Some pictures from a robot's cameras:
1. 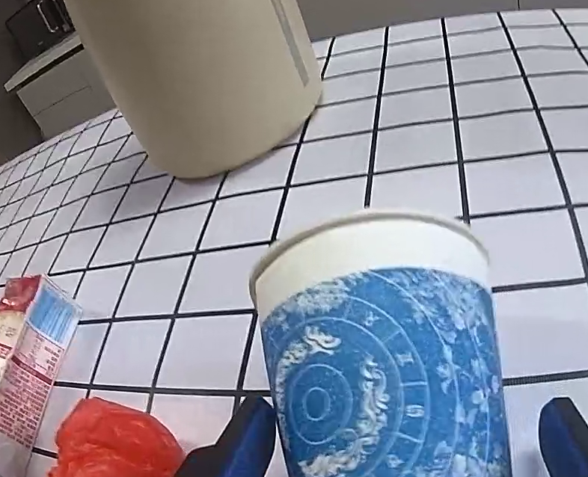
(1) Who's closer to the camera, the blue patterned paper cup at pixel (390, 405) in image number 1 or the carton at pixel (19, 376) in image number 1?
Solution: the blue patterned paper cup
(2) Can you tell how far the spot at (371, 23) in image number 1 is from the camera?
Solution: 1378 millimeters
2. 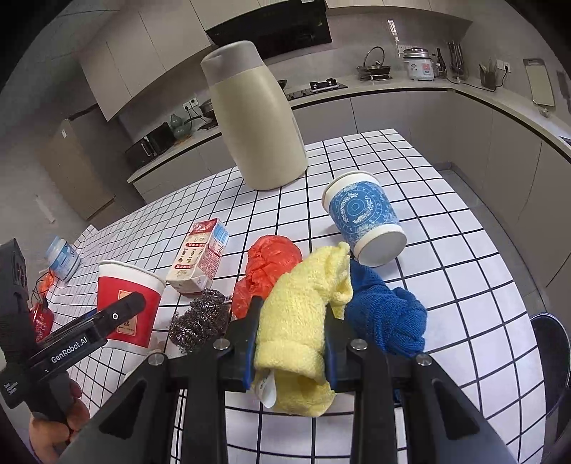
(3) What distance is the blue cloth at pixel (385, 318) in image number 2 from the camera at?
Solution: 132 millimeters
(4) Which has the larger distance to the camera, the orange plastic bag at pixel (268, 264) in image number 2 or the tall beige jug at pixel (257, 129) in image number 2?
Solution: the tall beige jug
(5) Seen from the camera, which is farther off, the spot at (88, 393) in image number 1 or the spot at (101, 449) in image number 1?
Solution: the spot at (88, 393) in image number 1
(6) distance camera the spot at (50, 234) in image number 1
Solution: 333 millimeters
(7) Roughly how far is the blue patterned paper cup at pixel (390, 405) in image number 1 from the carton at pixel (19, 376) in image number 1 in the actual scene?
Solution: 207 millimeters
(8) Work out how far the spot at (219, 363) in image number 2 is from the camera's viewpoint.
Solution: 69 millimeters
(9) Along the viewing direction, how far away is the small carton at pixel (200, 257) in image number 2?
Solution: 257 millimeters
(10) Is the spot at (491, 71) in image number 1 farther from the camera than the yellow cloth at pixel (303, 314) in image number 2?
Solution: yes
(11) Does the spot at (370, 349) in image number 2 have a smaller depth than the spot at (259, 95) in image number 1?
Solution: yes
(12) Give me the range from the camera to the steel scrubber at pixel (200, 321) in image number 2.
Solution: 187 millimeters
